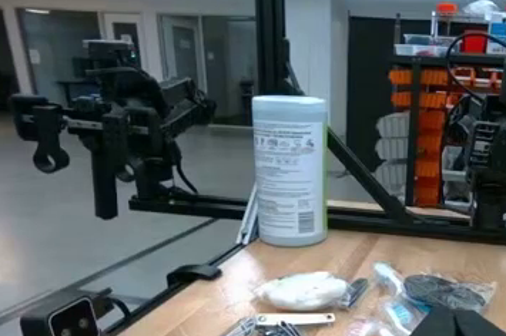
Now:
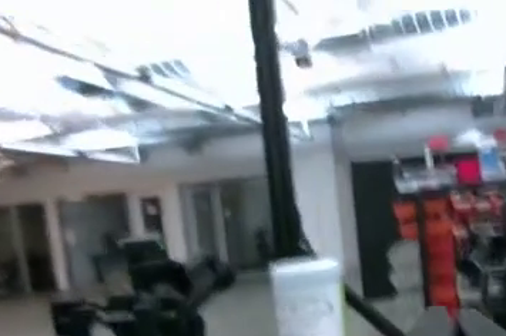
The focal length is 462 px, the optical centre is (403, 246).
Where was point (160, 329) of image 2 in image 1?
[131, 145]
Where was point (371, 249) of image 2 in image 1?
[360, 116]
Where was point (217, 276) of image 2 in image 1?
[195, 105]
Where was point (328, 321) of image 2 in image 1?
[308, 160]
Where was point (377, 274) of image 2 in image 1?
[363, 142]
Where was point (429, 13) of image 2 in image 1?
out of view
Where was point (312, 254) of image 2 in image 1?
[298, 91]
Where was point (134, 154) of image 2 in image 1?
out of view
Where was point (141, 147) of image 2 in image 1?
out of view
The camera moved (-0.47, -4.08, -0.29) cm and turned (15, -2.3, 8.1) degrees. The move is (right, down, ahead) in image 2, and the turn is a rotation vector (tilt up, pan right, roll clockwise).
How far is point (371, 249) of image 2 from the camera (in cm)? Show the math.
Match in image 1: (360, 116)
Lens distortion: small
Without the rotation = (360, 116) rotated by (-15, 2.3, -8.1) degrees = (371, 246)
Parallax in y = 246 - 249 = -3 px, too small to triangulate
Depth ≈ 496.8 cm
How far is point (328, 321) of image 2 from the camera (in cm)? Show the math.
Match in image 1: (308, 160)
Lens distortion: small
Without the rotation = (308, 160) rotated by (-15, 2.3, -8.1) degrees = (326, 294)
Parallax in y = 294 - 321 = -27 px
Pixels from centre = 294 - 246 = 48 px
Depth = (focal length × move down - pixels from centre × move ahead) / parallax = (462 × (-4.08) - 48 × (-0.29)) / (-27) = (-1884.96 - (-13.92)) / (-27) = -1871.04 / (-27) = 69.3 cm
